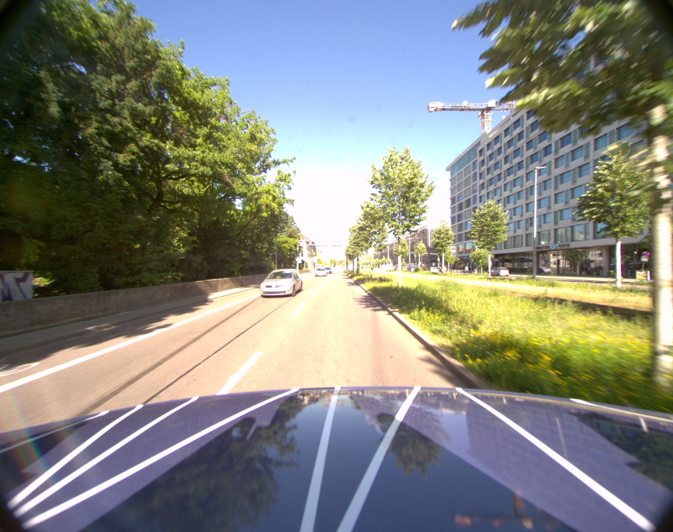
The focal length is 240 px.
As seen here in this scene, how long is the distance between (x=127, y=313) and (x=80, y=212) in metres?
3.51

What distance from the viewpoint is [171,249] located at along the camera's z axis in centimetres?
1112

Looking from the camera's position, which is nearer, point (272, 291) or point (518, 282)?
point (272, 291)

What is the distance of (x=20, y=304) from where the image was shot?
6319mm

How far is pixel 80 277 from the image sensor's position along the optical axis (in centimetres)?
774

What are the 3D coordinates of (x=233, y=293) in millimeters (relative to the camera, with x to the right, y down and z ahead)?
(-6677, 1579, 15128)

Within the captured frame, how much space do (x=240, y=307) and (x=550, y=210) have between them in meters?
49.9

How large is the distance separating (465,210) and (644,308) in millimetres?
72762

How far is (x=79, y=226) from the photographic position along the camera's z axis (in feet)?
23.9

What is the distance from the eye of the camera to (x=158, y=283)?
31.4 ft

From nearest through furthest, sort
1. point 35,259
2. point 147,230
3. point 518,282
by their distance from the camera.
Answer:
point 35,259 → point 147,230 → point 518,282

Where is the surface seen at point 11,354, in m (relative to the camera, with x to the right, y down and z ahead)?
(-6.58, 1.74, 4.77)

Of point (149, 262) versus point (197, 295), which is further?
point (197, 295)

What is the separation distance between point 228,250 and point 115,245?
8903mm

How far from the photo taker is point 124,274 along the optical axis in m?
9.29

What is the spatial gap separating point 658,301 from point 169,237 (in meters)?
14.6

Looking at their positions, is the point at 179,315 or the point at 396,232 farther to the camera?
the point at 396,232

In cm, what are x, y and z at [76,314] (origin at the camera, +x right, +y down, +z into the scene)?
(-743, 129, 672)

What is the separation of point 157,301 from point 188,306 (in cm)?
115

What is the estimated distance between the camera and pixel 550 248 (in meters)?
38.8

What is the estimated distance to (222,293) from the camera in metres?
15.0

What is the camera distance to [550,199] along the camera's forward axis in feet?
128

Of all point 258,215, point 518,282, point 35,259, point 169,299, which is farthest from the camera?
point 258,215
